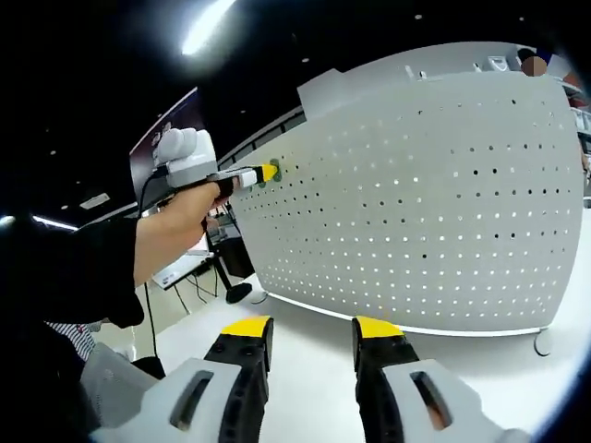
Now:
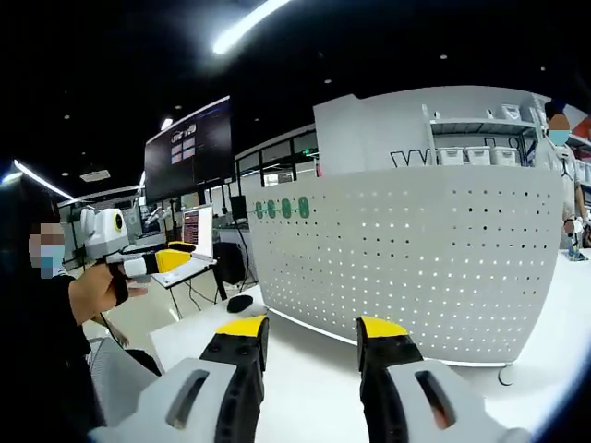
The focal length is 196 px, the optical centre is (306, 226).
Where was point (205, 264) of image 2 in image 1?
[202, 258]
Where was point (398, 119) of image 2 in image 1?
[385, 86]
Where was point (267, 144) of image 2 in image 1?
[258, 134]
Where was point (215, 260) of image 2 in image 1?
[212, 253]
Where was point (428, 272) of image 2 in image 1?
[430, 218]
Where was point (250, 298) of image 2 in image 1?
[249, 286]
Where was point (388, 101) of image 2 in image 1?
[371, 70]
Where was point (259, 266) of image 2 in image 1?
[251, 247]
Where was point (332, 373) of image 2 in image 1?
[336, 358]
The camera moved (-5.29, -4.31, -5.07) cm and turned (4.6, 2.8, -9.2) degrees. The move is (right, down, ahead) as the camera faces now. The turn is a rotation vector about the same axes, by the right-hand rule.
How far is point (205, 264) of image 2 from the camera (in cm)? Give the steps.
In image 1: (202, 258)
Lens distortion: too large to triangulate
Depth by eye ≈ 72.7 cm
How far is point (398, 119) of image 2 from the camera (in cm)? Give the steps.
In image 1: (385, 86)
Lens distortion: too large to triangulate
Depth by eye ≈ 226.6 cm
